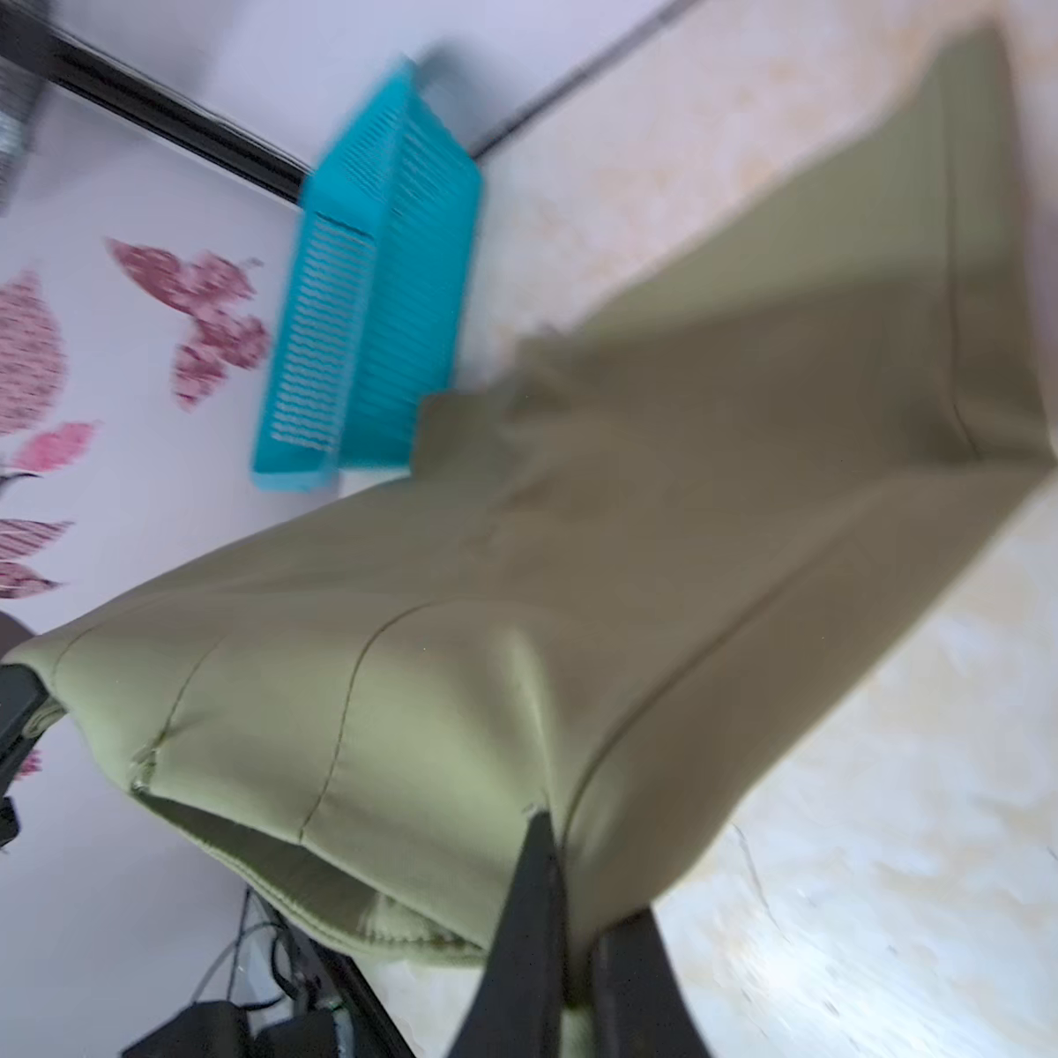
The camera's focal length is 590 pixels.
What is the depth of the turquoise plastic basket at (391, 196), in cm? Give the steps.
Real span ≈ 32.5 cm
Edge pixels: (342, 467), (415, 68)
Apparent span = sqrt((415 - 342)^2 + (467 - 68)^2) = 406 px
Distance = focal length * real span / apparent span = 590 * 32.5 / 406 = 47.2 cm
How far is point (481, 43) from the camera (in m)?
0.507
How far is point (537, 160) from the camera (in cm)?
52.2
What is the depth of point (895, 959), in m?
0.222
